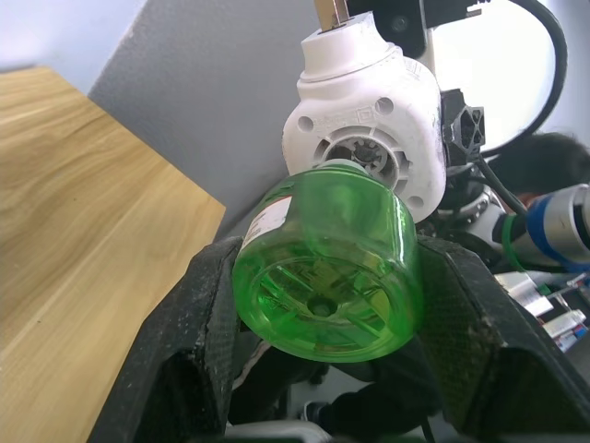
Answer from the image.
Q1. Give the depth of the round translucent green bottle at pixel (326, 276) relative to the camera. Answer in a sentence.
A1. The estimated depth of the round translucent green bottle at pixel (326, 276) from the camera is 7.7 cm.

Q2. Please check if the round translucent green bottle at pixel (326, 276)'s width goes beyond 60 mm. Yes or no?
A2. no

